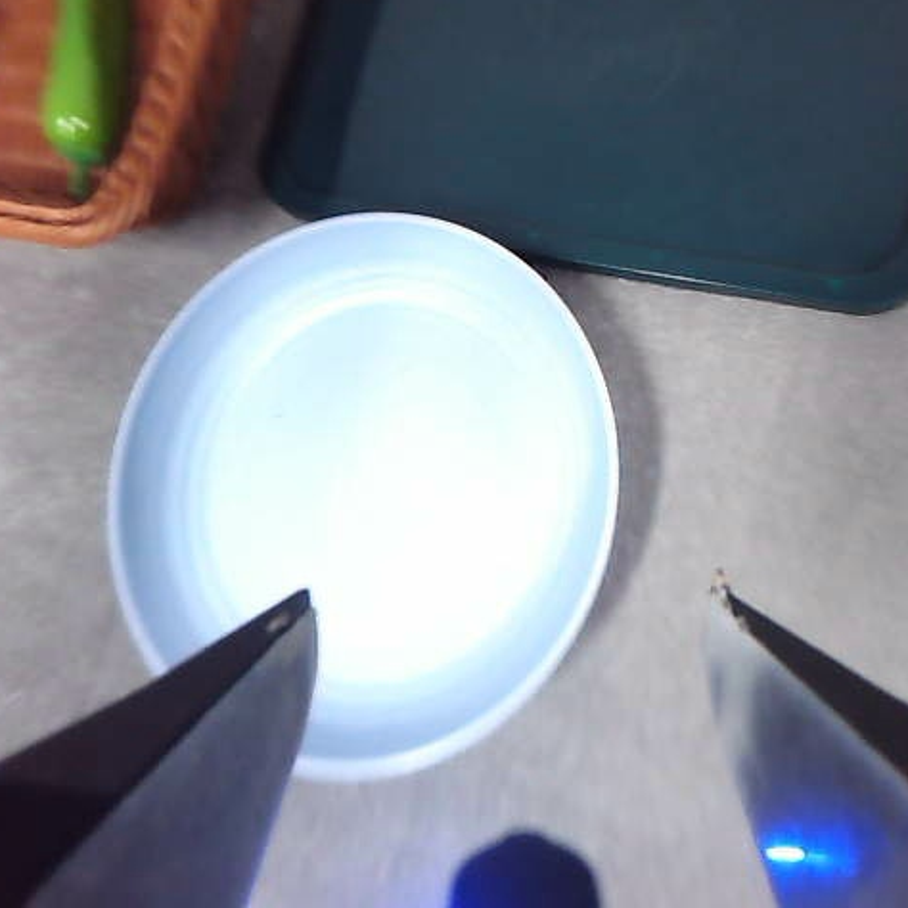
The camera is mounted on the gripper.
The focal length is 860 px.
[request] Work out the camera-relative left/right, up/down and forward/back move that takes the dark tray located at column 761, row 142 to the spot where the plate located at column 370, row 424 is. In mm, please. No need to be exact.
[reply] 139 mm left / 96 mm down / 30 mm forward.
[request] For moving the plate located at column 370, row 424 to the green pepper, state the direction in the image: up or down.
[reply] Up.
[request] Does the green pepper have to shift right or left so it's in the horizontal middle of the photo?
[reply] Right.
